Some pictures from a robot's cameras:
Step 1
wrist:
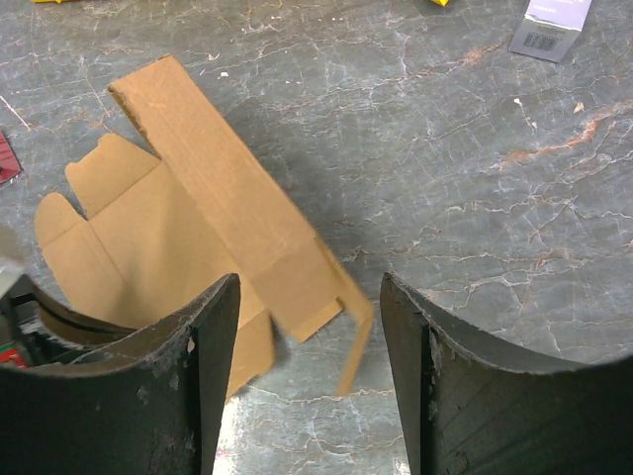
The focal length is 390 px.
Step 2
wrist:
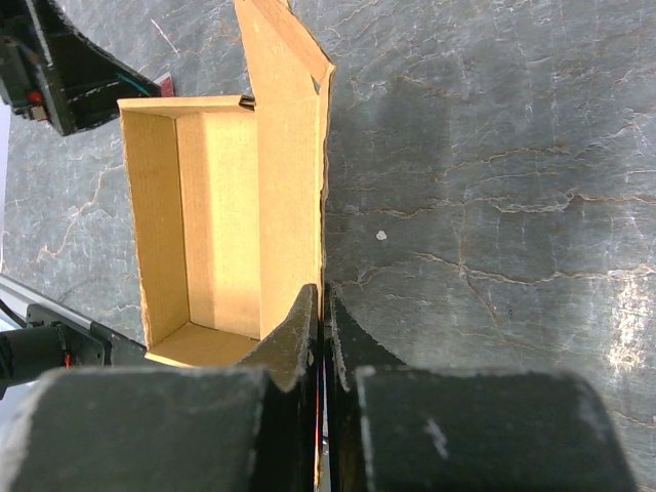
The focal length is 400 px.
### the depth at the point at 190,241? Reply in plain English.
The point at 190,241 sits about 308 mm away.

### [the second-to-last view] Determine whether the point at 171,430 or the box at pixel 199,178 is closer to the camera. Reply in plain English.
The closer one is the point at 171,430.

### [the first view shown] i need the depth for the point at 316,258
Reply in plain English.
The depth is 237 mm.

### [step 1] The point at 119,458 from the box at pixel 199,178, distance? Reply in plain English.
Somewhere around 200 mm.

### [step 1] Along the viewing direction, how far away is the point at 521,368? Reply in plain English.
Roughly 64 mm from the viewpoint.

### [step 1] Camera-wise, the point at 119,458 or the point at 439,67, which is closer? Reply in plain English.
The nearer one is the point at 119,458.

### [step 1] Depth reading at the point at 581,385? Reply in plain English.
I'd say 43 mm.

